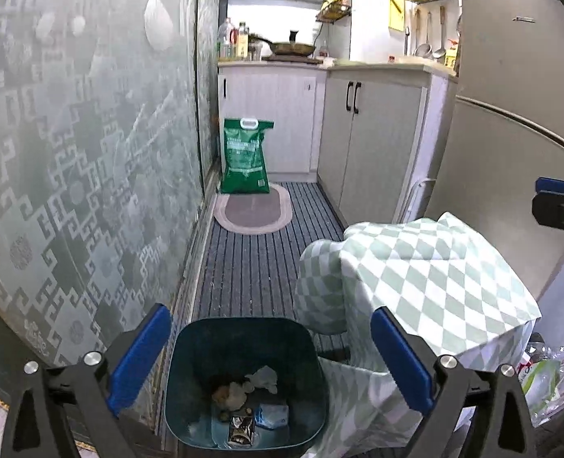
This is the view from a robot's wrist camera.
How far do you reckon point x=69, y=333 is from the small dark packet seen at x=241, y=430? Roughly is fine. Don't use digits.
forty-three centimetres

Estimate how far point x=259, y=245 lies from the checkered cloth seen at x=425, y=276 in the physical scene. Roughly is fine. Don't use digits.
seventy-nine centimetres

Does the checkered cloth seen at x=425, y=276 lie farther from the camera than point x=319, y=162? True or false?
false

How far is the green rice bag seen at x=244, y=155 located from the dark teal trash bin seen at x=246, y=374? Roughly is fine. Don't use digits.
one hundred nine centimetres

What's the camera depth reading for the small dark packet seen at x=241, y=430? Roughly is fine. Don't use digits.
forty-one centimetres

